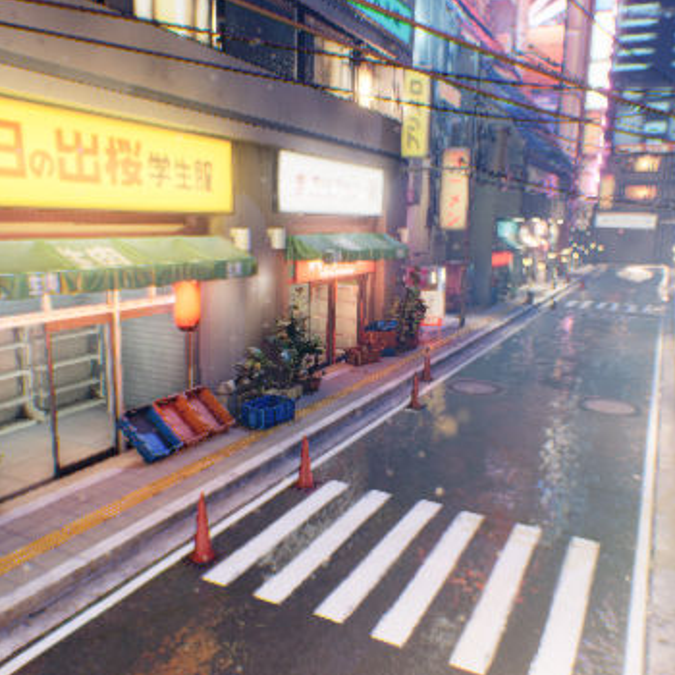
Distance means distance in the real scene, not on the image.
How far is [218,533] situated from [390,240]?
1157 centimetres

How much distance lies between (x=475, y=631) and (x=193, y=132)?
361 inches

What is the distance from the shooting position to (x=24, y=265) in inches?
309

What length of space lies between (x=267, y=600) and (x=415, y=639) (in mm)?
1689

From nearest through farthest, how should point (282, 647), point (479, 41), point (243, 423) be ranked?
point (282, 647), point (243, 423), point (479, 41)

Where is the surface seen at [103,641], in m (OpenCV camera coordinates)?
(-2.31, 3.01, 6.11)

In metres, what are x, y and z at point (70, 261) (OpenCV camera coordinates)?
(-3.47, -0.98, 8.15)

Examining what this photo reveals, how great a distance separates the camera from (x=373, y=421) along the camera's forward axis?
12.9m

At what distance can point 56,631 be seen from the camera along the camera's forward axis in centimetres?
625

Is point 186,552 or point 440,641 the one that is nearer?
point 440,641

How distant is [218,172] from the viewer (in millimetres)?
11538

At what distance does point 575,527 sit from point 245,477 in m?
4.97

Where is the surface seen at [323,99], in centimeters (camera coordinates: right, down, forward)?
(-31, -545, 1430)

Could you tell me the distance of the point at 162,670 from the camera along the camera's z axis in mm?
5723

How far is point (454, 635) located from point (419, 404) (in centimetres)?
781

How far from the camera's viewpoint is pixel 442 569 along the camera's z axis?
7429 mm

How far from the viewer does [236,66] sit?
11.5 metres

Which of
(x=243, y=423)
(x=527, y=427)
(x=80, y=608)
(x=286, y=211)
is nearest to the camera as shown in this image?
(x=80, y=608)

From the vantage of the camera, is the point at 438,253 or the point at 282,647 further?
the point at 438,253

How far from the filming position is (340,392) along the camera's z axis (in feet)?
46.8

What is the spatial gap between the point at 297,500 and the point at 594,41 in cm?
4908

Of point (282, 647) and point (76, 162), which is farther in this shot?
point (76, 162)

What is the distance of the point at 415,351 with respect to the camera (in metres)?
18.9
